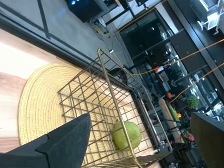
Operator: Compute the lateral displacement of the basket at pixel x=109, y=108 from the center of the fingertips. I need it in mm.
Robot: 62 to the left
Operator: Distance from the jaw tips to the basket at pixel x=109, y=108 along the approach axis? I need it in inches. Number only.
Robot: 14.3
